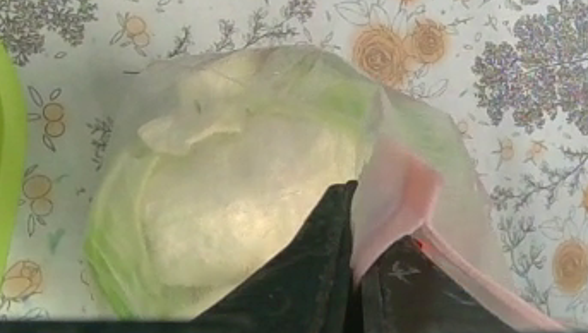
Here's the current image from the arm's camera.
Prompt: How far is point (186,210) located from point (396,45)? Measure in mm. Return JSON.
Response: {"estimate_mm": 265}

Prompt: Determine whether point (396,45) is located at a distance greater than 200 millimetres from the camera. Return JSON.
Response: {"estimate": true}

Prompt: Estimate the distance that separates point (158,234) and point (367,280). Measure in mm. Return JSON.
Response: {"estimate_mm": 153}

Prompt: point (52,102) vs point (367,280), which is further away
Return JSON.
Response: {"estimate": "point (52,102)"}

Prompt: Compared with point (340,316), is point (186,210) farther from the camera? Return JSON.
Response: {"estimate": true}

